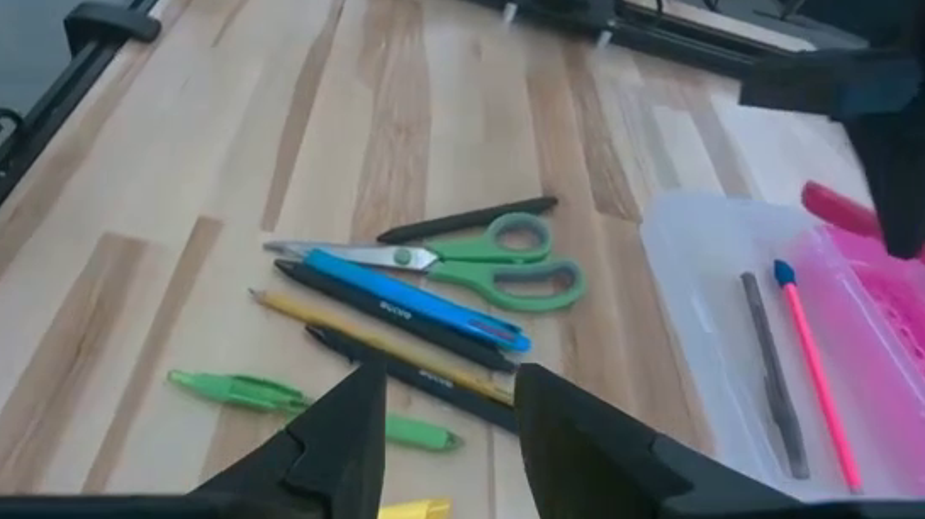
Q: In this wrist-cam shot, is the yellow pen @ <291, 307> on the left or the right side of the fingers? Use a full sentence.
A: Relative to the end effector, the yellow pen @ <291, 307> falls on the left.
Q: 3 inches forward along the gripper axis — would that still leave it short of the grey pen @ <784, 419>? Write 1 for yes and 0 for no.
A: 1
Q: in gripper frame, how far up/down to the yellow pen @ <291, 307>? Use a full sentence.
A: The up/down offset of the yellow pen @ <291, 307> from the tool axis, in the gripper's frame, is 2.2 inches down.
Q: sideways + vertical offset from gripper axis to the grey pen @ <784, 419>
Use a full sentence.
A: Lining up the fingers on the grey pen @ <784, 419> means moving them 8.4 inches right and 5.0 inches down.
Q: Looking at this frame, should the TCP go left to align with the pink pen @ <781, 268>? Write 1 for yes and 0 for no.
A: 0
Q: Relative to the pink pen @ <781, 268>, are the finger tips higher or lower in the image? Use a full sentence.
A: In the image, the finger tips appear lower than the pink pen @ <781, 268>.
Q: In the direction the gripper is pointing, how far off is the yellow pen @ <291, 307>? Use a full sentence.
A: The approach-axis offset between the TCP and the yellow pen @ <291, 307> is 6.9 inches.
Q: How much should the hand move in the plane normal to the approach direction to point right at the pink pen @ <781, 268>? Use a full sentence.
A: The alignment correction needed for the pink pen @ <781, 268> in the gripper's own frame is 10.6 inches right and 2.8 inches down.
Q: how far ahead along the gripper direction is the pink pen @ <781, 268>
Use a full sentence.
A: The gripper's remaining advance to be level with the pink pen @ <781, 268> is 11.2 inches.
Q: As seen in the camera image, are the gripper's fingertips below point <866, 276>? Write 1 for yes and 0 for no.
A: 1.
